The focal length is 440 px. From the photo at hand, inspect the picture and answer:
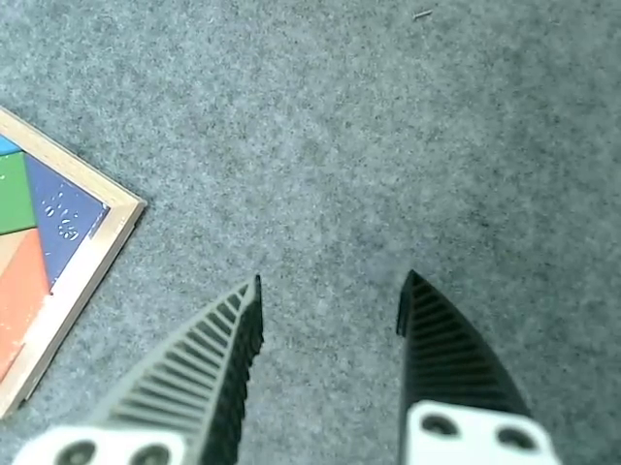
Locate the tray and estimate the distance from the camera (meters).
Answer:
[117,207], 0.188 meters

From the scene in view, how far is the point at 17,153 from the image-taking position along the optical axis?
0.629 feet

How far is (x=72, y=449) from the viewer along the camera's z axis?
2.79 inches

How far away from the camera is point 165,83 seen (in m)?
0.194

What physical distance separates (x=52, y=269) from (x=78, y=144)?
56 millimetres

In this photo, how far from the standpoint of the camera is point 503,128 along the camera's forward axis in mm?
185

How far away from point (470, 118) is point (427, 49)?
3.4 centimetres

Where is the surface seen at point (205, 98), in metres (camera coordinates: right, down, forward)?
(-0.041, -0.056, 0.192)

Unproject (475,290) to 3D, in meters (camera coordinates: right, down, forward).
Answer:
(0.073, 0.026, 0.184)

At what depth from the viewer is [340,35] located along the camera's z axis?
19.1cm

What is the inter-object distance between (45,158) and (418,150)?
0.526ft

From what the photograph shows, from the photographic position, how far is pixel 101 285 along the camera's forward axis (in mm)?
196

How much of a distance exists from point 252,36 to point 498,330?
0.534 ft

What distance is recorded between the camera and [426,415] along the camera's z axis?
0.252 feet

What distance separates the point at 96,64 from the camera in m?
0.196
